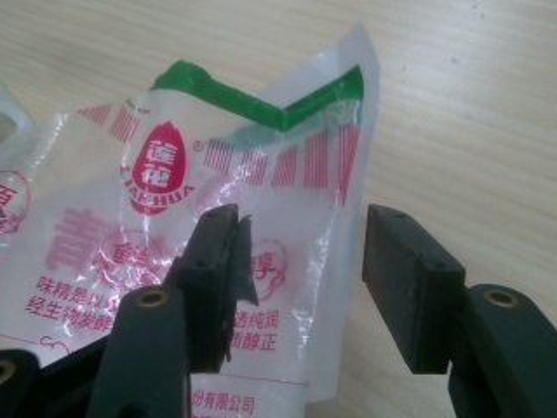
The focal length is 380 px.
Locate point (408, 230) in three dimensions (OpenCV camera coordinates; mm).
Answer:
(29, 5, 86)

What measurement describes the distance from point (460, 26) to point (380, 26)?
0.05m

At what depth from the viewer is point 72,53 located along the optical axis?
0.826 feet

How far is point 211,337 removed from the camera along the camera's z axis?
0.07m

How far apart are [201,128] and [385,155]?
92mm

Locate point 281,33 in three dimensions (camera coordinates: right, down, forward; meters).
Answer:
(0.002, -0.113, 0.245)

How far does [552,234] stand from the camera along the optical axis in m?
0.16

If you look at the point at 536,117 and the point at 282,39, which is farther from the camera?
the point at 282,39

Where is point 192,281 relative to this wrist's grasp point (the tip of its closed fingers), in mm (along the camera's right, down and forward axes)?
(-22, 5, -41)

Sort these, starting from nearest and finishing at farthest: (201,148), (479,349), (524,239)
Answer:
(479,349), (201,148), (524,239)

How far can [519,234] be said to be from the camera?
0.16 metres

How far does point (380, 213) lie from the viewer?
0.311 feet

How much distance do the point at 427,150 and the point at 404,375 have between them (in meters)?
0.10

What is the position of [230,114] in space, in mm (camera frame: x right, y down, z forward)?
(-18, -35, 139)

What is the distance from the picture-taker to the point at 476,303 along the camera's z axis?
2.63 inches

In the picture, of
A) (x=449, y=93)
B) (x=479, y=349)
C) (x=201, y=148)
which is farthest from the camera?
(x=449, y=93)

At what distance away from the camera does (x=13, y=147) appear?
7.68 inches

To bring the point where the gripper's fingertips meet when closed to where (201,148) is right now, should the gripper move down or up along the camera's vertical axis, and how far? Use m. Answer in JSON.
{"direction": "up", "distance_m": 0.030}

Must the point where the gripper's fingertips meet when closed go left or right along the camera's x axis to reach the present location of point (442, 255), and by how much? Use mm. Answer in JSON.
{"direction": "right", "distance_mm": 27}

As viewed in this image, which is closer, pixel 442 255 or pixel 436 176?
pixel 442 255

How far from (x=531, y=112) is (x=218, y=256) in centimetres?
18.9

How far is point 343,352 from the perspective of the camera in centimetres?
13.9

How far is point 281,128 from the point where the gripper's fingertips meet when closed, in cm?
5.1

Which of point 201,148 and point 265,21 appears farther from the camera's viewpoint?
point 265,21

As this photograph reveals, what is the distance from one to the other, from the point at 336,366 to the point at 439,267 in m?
0.08

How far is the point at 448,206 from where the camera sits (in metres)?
0.17

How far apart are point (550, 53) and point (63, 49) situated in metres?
0.30
